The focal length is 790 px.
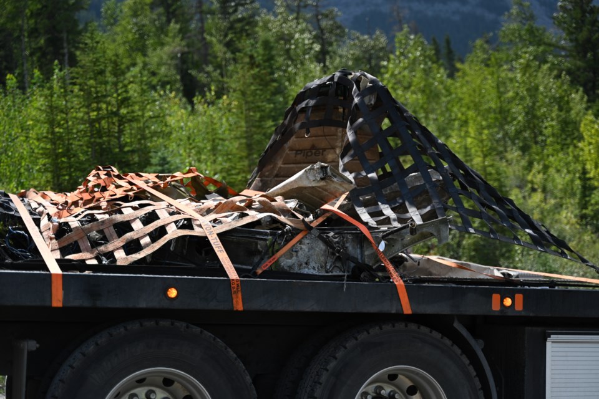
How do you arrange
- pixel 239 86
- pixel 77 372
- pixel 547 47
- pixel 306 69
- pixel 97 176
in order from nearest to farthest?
1. pixel 77 372
2. pixel 97 176
3. pixel 239 86
4. pixel 306 69
5. pixel 547 47

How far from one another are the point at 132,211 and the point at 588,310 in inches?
117

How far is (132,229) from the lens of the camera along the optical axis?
481cm

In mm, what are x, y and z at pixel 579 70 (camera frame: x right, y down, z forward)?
(19219, -8849, 54219)

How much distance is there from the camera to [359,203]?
5383 mm

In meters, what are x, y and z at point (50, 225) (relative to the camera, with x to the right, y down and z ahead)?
(-1.47, 0.16, 4.66)

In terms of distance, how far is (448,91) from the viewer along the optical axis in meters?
50.9

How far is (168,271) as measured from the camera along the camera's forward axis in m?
4.54

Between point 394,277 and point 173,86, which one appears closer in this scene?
point 394,277

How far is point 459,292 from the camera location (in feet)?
15.5

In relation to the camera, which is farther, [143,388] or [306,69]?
[306,69]

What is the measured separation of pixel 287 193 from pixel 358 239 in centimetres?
78

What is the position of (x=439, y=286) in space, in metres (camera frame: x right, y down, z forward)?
(0.83, 0.51, 4.67)

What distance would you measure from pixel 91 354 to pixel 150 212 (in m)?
1.15

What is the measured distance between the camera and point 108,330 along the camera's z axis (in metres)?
4.12

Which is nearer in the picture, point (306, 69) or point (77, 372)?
point (77, 372)

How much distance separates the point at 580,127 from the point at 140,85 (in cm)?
2301

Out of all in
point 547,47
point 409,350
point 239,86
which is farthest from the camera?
point 547,47

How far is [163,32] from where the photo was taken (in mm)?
73375

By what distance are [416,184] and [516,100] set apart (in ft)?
142

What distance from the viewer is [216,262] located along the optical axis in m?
4.83

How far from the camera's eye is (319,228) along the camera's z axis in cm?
512

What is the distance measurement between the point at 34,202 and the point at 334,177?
2056 millimetres
